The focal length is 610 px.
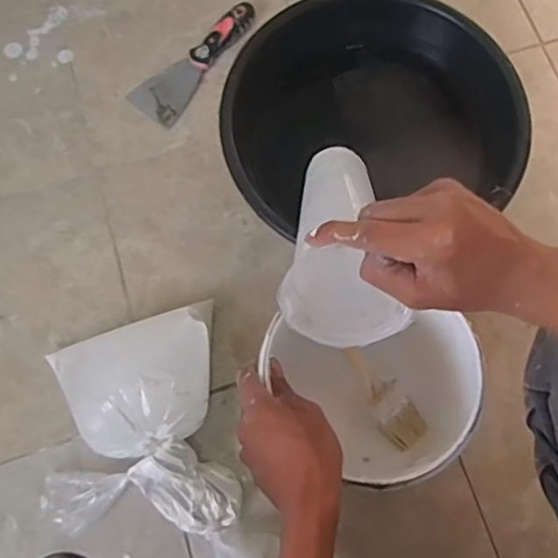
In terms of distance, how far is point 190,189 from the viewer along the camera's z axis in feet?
2.401

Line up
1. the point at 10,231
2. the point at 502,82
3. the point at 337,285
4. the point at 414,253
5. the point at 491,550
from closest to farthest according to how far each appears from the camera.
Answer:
the point at 414,253 → the point at 337,285 → the point at 502,82 → the point at 491,550 → the point at 10,231

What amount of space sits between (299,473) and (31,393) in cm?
36.5

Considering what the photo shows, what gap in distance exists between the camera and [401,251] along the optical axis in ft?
1.126

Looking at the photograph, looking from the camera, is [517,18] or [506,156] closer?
[506,156]

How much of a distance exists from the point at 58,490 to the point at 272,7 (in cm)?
62.9

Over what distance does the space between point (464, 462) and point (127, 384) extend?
35.7 centimetres

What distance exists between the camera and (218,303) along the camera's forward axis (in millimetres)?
699

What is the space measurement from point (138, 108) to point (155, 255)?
0.193 metres

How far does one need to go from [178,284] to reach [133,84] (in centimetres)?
26.9

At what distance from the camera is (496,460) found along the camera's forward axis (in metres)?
0.643

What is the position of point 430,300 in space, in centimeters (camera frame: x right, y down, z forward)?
(9.3, 1.3, 36.9)

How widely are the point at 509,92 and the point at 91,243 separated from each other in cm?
47.9

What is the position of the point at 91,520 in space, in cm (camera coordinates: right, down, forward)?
(-18.3, 23.6, 61.6)

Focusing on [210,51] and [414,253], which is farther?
[210,51]

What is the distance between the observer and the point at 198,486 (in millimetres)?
612

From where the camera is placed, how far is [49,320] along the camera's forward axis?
694mm

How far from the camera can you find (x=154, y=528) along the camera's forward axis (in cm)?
64.0

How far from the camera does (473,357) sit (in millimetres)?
499

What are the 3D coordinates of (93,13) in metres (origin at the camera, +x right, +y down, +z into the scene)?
(-0.241, -0.348, 0.799)

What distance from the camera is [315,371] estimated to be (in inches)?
25.97

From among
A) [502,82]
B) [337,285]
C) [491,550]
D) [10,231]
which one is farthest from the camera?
[10,231]
